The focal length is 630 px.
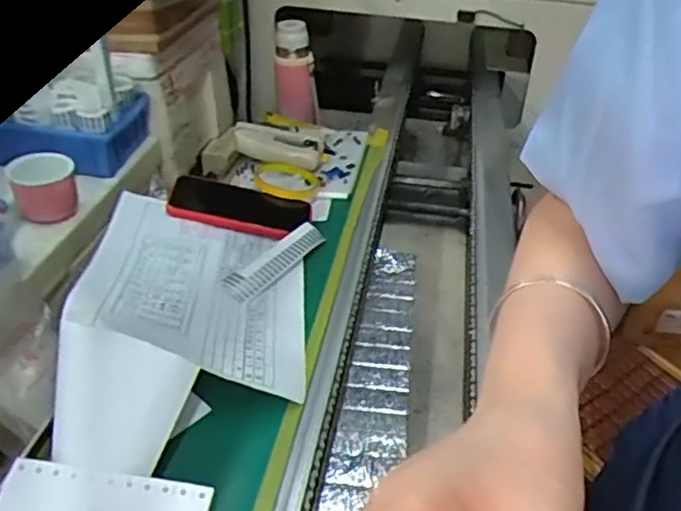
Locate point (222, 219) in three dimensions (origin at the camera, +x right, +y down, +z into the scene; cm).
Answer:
(-13.2, -4.0, 71.8)

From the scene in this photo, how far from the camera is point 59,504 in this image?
1.427 feet

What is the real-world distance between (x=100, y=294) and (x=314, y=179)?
34.6 centimetres

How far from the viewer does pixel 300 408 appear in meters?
0.525

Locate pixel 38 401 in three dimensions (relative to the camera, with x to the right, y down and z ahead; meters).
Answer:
(-0.262, 0.127, 0.569)

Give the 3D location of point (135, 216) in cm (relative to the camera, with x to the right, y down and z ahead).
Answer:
(-22.0, -4.2, 69.6)

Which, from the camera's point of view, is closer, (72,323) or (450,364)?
(72,323)

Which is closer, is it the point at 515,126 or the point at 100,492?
the point at 100,492

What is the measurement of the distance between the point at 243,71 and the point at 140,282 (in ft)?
2.129

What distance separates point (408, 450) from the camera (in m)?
0.636

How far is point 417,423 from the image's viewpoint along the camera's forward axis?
67.1 cm

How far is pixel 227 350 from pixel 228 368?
0.098ft

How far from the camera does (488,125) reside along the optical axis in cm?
110.5

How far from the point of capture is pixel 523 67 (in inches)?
49.23

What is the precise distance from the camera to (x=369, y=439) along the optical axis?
638 millimetres

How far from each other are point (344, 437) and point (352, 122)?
2.428ft

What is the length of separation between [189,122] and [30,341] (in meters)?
0.432

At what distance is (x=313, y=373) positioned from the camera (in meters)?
0.558

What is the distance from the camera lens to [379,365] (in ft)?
2.394

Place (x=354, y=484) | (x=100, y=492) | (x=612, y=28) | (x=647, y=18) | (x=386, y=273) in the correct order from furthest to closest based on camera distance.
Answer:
(x=386, y=273) > (x=354, y=484) > (x=100, y=492) > (x=612, y=28) > (x=647, y=18)

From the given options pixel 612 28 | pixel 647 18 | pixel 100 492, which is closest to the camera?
pixel 647 18

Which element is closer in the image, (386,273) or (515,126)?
(386,273)

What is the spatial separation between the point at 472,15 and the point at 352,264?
587 mm
